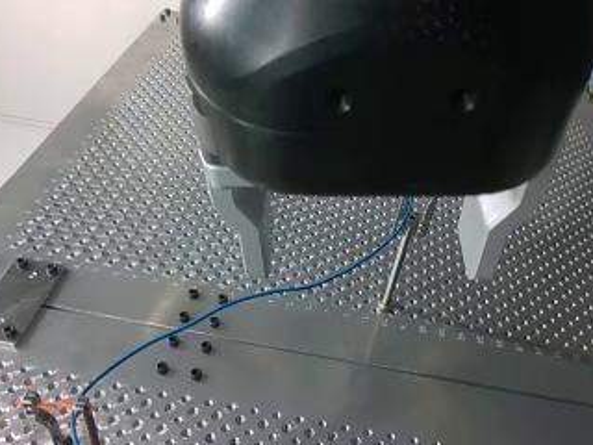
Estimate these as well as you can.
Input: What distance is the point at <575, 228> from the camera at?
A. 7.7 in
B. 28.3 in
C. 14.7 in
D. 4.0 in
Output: B
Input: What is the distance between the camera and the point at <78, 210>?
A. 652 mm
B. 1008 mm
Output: A
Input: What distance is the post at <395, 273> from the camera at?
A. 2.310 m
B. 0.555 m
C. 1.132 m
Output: B
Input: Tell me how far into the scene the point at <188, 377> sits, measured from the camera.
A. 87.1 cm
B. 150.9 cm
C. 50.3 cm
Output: C
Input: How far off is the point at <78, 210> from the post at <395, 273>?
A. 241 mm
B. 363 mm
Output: B
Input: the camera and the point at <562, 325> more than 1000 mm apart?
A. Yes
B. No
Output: B
